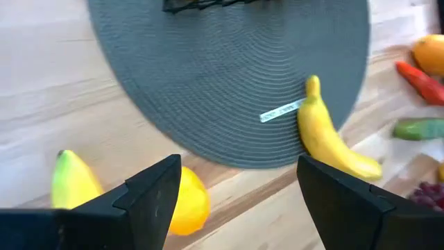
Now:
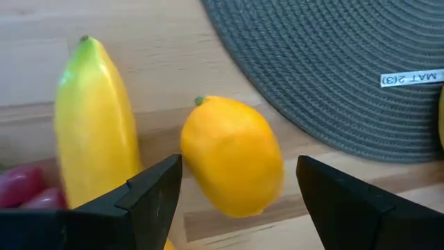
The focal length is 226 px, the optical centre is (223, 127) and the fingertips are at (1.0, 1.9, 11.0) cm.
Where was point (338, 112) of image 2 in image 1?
[240, 145]
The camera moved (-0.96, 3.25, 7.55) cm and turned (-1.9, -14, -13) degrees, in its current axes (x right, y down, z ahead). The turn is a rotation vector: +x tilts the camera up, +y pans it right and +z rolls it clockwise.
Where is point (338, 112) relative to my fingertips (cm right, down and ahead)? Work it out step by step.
Same point in image 1: (240, 145)
Lens distortion: small
Corrected for the turn = (240, 145) rotated by (1.9, 14, 13) degrees = (293, 148)
Shift in x = 293 - 338 = -45 px
Pixels from centre = 293 - 223 = 70 px
Depth = (focal length * move right - pixels from centre * move ahead) / shift = (226 * (-0.96) - 70 * 7.55) / (-45) = (-216.96 - 528.5) / (-45) = -745.46 / (-45) = 16.6 cm
Right of the camera ~ 8.6 cm
Down from the camera ~ -1.1 cm
Offset = (right, down, depth) - fingertips = (8.6, -1.1, 16.6) - (1.0, 1.9, 11.0) = (7.6, -3.0, 5.6) cm
Is that point where the fingertips would close? no
